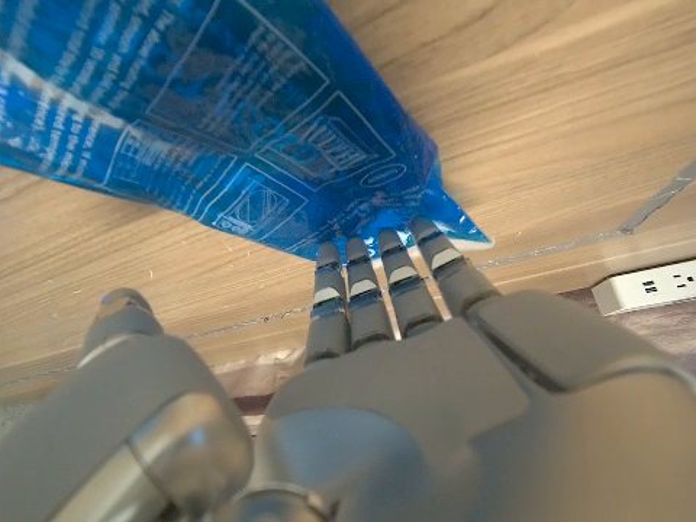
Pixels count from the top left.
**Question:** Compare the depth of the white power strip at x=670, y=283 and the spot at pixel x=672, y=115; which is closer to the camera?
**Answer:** the spot at pixel x=672, y=115

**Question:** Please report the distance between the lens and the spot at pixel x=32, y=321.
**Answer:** About 28.4 cm.

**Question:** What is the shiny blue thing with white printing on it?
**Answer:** A blue plastic bag

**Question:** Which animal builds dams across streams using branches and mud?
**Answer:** Beavers build dams across streams with branches and mud.

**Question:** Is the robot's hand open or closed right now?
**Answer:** The hand is open, with its fingers stretched out.

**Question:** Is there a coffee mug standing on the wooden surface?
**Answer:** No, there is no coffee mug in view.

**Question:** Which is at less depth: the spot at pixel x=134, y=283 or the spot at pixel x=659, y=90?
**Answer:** The spot at pixel x=659, y=90, it seems.

